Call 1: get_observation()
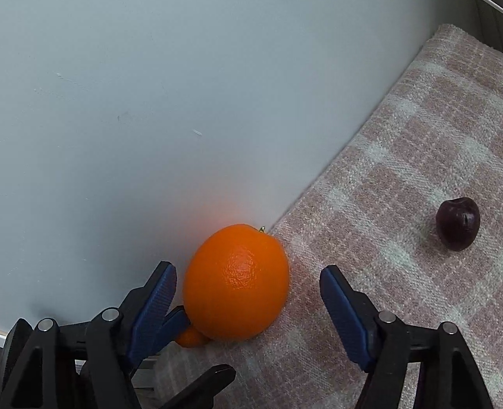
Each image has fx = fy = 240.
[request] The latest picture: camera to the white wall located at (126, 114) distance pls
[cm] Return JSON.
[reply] {"answer_cm": 15.0}
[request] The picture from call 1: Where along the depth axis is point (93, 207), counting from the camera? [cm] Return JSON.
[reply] {"answer_cm": 18.7}
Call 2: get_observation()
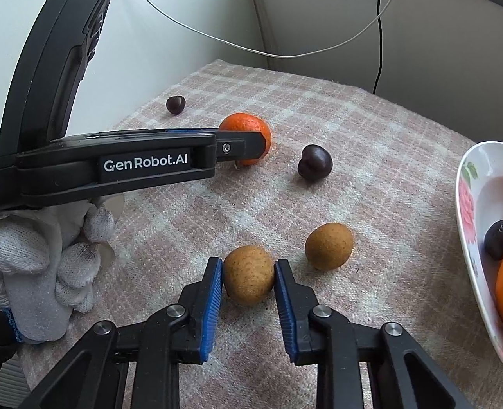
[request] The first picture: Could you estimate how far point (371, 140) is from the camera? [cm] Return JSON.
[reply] {"answer_cm": 22.7}
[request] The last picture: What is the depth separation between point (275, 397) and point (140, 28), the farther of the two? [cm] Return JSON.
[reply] {"answer_cm": 15.7}
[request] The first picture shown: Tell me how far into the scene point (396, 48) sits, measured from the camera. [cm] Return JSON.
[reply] {"answer_cm": 18.9}
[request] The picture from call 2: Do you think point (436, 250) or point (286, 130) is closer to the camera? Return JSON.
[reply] {"answer": "point (436, 250)"}
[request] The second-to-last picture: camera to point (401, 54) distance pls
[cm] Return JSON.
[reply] {"answer_cm": 19.5}
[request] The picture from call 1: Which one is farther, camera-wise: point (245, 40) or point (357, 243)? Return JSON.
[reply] {"answer": "point (357, 243)"}
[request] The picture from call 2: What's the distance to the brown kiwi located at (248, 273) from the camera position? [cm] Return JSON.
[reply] {"answer_cm": 11.0}
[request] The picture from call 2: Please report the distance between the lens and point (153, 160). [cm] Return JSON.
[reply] {"answer_cm": 8.2}
